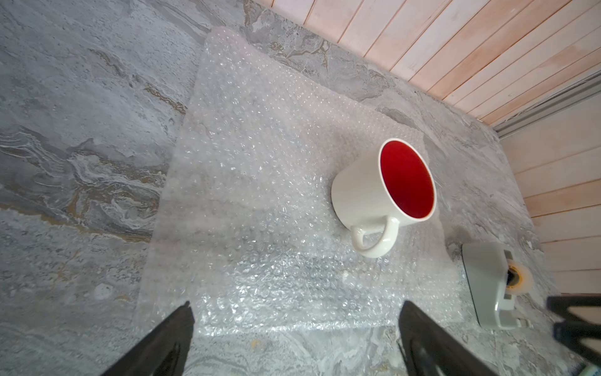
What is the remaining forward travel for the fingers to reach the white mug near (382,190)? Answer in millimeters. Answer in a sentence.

The axial distance from the jaws to the white mug near (382,190) is 118 mm.

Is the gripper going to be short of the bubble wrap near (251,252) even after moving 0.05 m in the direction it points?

Yes

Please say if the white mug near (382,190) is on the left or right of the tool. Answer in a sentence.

To grasp the white mug near (382,190), the jaws have to slide right.

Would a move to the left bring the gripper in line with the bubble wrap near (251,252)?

Yes

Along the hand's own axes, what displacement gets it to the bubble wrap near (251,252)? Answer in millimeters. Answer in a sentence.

Measured from the fingertips in the gripper's frame, the bubble wrap near (251,252) lies 42 mm left, 50 mm down and 91 mm forward.

